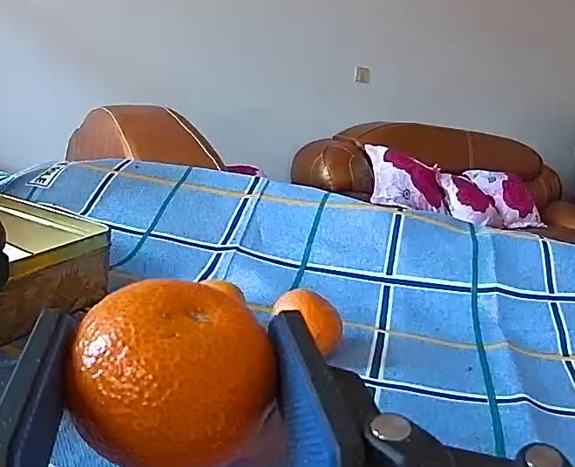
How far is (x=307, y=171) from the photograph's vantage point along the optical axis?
281.4 cm

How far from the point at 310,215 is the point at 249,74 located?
238.0 cm

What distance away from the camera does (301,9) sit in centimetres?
276.6

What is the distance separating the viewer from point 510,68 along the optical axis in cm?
350.7

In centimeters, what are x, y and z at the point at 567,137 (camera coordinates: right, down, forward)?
(236.7, -71.6, 396.4)

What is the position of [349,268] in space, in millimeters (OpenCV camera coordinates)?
(55, 31, 471)

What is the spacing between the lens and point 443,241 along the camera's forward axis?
0.483 meters

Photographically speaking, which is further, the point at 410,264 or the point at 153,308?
the point at 410,264

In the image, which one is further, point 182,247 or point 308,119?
point 308,119

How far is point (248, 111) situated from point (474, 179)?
132.8cm

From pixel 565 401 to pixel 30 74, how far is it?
8.416ft

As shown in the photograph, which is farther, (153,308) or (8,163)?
(8,163)

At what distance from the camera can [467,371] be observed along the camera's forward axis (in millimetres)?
341

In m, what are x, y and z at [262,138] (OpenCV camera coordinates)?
(-0.129, -0.514, 2.871)

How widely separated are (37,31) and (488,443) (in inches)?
101.61

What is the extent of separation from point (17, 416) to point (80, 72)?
261.5cm

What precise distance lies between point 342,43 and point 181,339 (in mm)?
3046

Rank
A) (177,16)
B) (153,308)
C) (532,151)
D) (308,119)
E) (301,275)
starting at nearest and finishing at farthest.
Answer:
(153,308) < (301,275) < (177,16) < (308,119) < (532,151)

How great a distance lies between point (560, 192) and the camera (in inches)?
138.58

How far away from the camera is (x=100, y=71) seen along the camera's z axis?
2413 mm

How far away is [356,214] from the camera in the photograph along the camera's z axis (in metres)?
0.509

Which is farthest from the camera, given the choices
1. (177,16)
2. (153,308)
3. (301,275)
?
(177,16)

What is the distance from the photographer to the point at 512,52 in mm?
3491
